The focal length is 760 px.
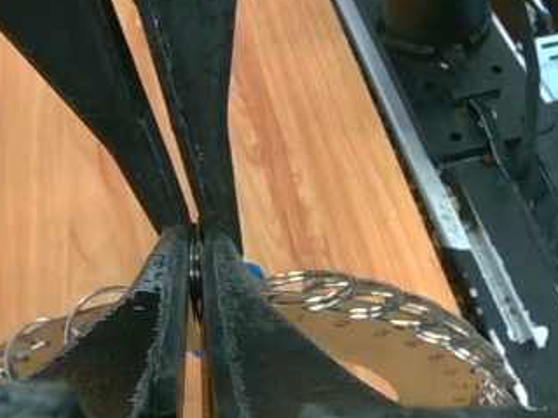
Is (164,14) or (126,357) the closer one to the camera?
(126,357)

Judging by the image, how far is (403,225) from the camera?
0.405 meters

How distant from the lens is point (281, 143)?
44.2 cm

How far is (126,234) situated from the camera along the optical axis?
16.39 inches

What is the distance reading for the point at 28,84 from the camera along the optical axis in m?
0.491

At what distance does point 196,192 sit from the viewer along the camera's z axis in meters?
0.144

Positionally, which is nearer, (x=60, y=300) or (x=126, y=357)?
(x=126, y=357)

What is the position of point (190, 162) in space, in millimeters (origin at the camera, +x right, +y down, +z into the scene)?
(-17, -9, 139)

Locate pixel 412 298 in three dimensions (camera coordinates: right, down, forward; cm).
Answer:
(3.0, 2.0, 17.8)

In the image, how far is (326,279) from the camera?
0.174 metres

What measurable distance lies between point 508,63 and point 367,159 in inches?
4.05

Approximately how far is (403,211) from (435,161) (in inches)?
1.46

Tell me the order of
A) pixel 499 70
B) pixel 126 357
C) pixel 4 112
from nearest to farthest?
pixel 126 357 → pixel 499 70 → pixel 4 112

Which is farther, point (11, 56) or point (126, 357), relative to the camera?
point (11, 56)

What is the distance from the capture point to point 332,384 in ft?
0.272

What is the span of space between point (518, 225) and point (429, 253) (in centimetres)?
4.8

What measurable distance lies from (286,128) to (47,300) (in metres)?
0.169

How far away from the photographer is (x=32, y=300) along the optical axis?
39.7cm

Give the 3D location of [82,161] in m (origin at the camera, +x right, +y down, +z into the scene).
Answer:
(-0.120, -0.029, 0.449)

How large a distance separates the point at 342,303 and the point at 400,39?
1.043 feet

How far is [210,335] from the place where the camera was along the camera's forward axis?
9.8 cm

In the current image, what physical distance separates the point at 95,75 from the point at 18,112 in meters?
0.387

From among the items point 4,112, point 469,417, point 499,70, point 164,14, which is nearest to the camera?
point 469,417
